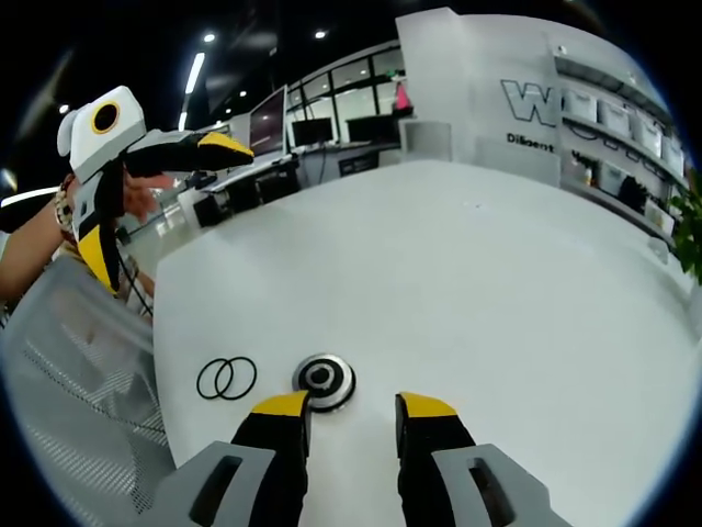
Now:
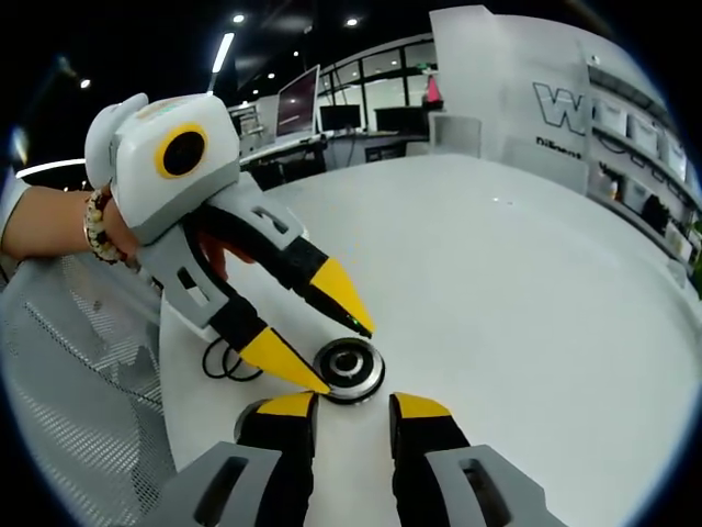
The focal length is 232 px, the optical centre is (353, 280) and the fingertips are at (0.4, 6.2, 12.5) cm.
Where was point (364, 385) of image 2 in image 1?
[337, 395]
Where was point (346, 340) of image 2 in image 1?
[318, 357]
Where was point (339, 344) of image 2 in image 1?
[313, 360]
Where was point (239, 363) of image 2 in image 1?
[230, 383]
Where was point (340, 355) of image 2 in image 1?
[314, 370]
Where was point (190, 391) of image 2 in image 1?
[187, 409]
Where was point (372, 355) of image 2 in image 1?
[342, 368]
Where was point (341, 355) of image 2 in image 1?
[315, 369]
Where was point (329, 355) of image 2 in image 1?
[305, 370]
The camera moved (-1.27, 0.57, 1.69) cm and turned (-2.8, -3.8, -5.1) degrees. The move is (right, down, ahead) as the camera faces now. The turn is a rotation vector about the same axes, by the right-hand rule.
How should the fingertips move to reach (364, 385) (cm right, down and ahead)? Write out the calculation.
Match in image 1: (337, 395)
Lens distortion: too large to triangulate
Depth by eye ≈ 11.8 cm
Right of the camera ≈ 0.6 cm
Down from the camera ≈ 5.7 cm
Offset = (right, down, depth) - fingertips = (0.6, 5.7, 11.8) - (0.4, 6.2, 12.5) = (0.2, -0.5, -0.7) cm
Between the fingers? yes
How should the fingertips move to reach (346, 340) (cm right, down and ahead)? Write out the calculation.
Match in image 1: (318, 357)
Lens distortion: small
Corrected for the turn = (318, 357) rotated by (2.8, 3.8, 5.1) degrees = (328, 341)
Shift in x = 328 - 346 = -18 px
Pixels from centre = 328 - 353 = -25 px
Depth = (focal length · move right - pixels from centre · move ahead) / shift = (232 · (-1.27) - (-25) · 1.69) / (-18) = (-294.64 - (-42.25)) / (-18) = -252.39 / (-18) = 14.0 cm
Right of the camera ≈ -0.5 cm
Down from the camera ≈ 3.8 cm
Offset = (right, down, depth) - fingertips = (-0.5, 3.8, 14.0) - (0.4, 6.2, 12.5) = (-0.9, -2.4, 1.5) cm
Between the fingers? no
